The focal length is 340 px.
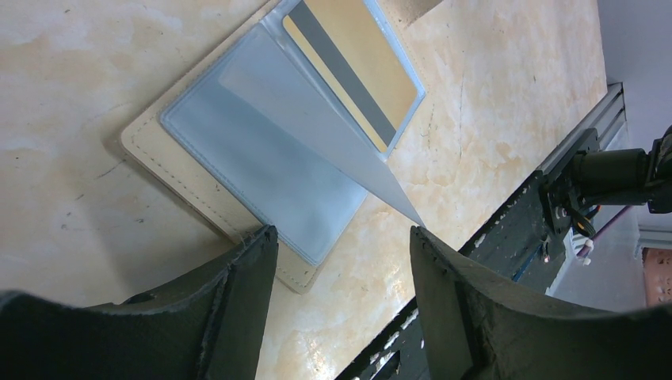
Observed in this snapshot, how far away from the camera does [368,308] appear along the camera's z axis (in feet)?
0.645

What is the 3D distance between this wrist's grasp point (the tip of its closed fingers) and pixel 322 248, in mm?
28

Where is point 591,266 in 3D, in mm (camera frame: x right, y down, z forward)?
(333, 102, 451)

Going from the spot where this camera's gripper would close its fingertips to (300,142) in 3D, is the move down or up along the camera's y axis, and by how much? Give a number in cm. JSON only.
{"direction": "up", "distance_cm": 4.2}

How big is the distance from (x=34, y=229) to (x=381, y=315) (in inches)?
6.55

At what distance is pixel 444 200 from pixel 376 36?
0.395 ft

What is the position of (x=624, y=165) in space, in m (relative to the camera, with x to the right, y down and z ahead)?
(0.297, -0.025, 0.355)

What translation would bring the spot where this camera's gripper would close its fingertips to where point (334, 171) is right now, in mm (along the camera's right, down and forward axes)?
(-4, -29, 28)

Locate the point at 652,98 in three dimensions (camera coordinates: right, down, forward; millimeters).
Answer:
(527, -155, 574)

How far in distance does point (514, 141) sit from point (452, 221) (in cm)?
12.7

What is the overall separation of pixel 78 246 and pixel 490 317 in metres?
0.123

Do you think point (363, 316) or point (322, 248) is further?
point (363, 316)

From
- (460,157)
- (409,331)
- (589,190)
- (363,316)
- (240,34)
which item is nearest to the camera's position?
(240,34)

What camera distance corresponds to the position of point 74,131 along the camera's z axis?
0.361 feet

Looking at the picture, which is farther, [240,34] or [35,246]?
[240,34]

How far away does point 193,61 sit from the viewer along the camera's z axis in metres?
0.135

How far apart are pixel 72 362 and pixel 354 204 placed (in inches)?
5.95

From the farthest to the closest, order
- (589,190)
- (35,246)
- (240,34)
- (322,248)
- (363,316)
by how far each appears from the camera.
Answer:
(589,190) → (363,316) → (322,248) → (240,34) → (35,246)

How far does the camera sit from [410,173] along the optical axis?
0.221 metres

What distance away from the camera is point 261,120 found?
0.492 ft

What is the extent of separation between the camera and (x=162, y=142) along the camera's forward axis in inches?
4.99

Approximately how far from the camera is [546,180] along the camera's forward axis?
35.9 cm

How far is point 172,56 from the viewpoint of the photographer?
12.9cm

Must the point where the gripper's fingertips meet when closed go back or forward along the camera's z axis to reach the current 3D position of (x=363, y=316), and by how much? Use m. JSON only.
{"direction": "forward", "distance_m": 0.044}

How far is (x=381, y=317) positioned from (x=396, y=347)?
23mm

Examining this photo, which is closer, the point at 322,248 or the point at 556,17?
the point at 322,248

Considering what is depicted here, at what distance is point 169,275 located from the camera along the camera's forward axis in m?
0.128
